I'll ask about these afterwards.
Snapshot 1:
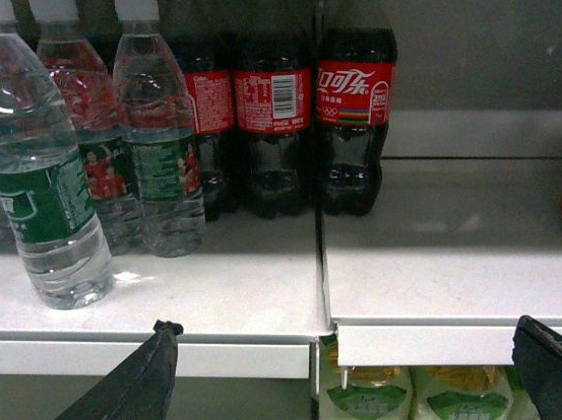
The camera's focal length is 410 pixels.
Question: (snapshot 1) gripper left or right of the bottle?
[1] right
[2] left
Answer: 1

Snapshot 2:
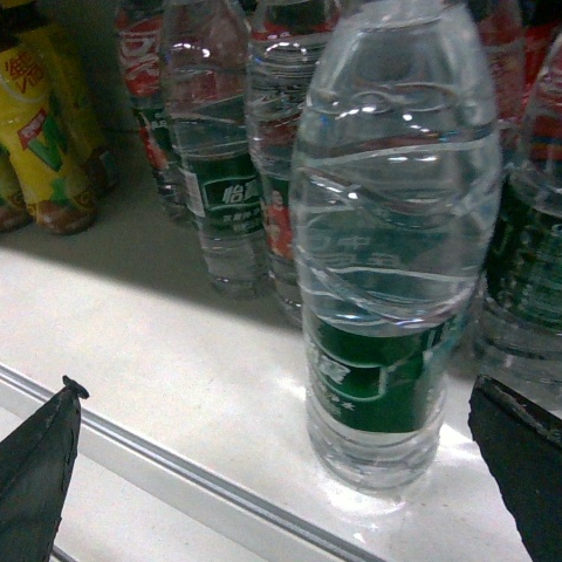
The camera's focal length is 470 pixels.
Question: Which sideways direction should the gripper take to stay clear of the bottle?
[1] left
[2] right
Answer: 1

